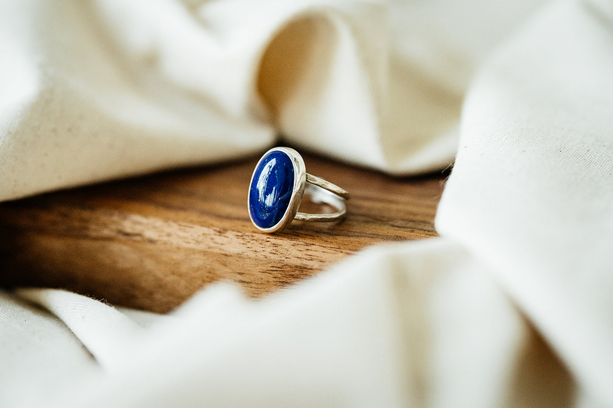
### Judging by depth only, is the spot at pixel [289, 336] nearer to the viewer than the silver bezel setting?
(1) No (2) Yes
2

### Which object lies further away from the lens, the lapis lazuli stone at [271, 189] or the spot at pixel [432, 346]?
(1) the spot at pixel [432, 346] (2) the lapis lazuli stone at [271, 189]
2

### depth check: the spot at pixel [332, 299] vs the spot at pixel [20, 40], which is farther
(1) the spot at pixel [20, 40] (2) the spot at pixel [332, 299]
1

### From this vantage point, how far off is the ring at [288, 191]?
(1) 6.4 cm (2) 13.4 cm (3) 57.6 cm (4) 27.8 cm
2

